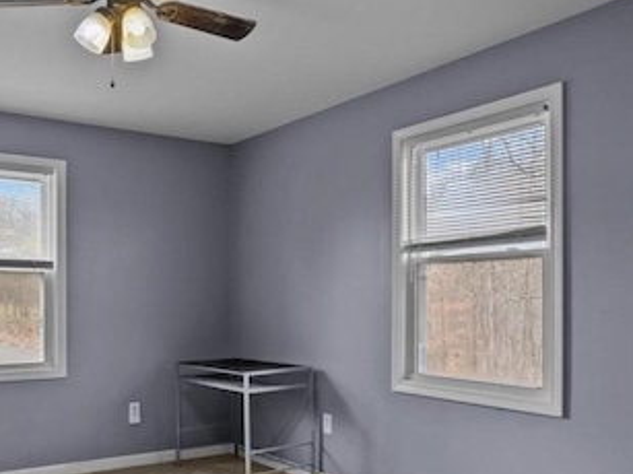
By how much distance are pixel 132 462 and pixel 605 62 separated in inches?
143

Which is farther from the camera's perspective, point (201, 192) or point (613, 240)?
point (201, 192)

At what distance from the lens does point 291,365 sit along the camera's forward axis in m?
4.70

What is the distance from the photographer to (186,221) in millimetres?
5199

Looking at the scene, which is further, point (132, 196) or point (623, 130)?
point (132, 196)

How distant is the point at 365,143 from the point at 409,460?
71.3 inches

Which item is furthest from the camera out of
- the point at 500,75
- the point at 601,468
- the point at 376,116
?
the point at 376,116

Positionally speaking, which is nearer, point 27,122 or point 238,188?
point 27,122

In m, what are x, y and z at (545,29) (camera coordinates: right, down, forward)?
(0.98, -0.89, 3.42)

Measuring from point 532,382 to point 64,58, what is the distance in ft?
8.90

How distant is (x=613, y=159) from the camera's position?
3114mm

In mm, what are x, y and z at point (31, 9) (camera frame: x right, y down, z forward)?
(-1182, -939, 2980)

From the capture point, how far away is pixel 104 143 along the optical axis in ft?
15.9

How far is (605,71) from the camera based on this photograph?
3184mm

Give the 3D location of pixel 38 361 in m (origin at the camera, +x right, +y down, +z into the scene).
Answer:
(-1.80, 0.80, 4.43)

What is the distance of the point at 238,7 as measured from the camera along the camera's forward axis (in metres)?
3.09

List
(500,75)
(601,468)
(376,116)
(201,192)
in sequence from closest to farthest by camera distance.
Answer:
(601,468) < (500,75) < (376,116) < (201,192)

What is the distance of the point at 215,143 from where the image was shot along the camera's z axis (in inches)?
213

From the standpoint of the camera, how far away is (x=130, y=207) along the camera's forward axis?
16.2 ft

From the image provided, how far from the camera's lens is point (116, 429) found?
185 inches

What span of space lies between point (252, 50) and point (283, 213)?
5.00 feet

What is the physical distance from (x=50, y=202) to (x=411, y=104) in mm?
2333

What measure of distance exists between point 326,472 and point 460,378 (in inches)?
46.4
